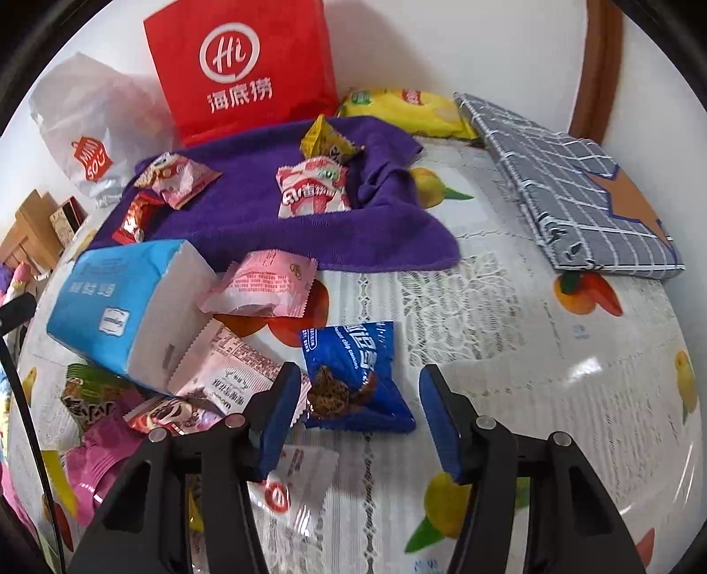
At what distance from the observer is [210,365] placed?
0.129 m

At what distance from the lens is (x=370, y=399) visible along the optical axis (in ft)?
0.407

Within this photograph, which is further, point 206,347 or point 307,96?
point 307,96

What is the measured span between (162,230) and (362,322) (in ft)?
0.785

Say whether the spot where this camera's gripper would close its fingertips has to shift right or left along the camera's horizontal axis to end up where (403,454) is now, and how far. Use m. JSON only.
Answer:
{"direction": "right", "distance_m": 0.021}

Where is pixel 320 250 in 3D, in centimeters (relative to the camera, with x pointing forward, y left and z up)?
(17.4, 2.6, 3.3)

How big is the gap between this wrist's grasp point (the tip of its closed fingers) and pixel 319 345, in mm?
27

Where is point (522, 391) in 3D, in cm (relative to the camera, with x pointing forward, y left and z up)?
(12.8, -9.3, -5.2)

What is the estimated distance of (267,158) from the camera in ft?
0.936

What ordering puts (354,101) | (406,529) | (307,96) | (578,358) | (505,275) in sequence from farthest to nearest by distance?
(354,101)
(307,96)
(505,275)
(578,358)
(406,529)

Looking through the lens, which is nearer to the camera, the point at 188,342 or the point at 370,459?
the point at 370,459

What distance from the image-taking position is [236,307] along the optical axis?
15.3 centimetres

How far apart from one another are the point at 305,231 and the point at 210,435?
0.437ft

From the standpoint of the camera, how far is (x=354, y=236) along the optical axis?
168mm

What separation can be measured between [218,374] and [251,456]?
80mm

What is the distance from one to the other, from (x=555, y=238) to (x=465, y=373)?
12.6 centimetres

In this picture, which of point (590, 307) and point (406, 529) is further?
point (590, 307)

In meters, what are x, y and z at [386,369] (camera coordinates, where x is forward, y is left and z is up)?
(0.134, -0.014, -0.035)

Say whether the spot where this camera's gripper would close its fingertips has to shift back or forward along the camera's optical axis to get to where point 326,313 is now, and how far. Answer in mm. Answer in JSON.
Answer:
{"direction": "forward", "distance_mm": 37}

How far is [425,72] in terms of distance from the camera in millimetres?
311

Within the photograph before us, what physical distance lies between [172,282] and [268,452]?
112 millimetres

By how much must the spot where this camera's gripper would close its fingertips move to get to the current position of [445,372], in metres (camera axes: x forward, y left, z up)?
(0.011, -0.046, -0.003)

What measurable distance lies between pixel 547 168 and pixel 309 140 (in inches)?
10.27

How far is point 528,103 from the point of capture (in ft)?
1.059

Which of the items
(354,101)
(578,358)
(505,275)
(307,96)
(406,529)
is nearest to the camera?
(406,529)

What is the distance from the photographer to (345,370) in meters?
0.131

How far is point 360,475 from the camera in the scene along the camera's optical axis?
0.373 feet
